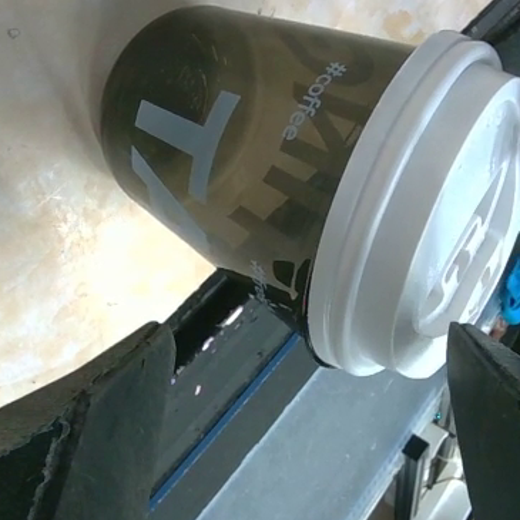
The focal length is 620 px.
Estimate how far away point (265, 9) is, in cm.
22.2
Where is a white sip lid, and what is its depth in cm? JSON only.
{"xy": [429, 205], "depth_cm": 12.3}
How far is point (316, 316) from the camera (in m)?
0.13
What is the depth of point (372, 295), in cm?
12.9
